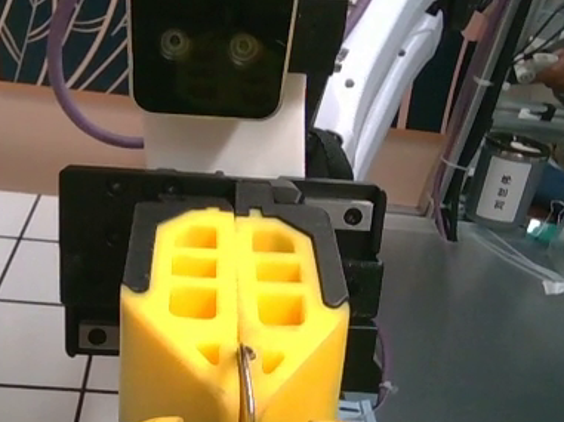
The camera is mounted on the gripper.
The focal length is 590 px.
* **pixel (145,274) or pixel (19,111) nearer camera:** pixel (145,274)
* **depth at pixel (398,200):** 81.2 cm
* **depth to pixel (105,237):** 17.1 cm
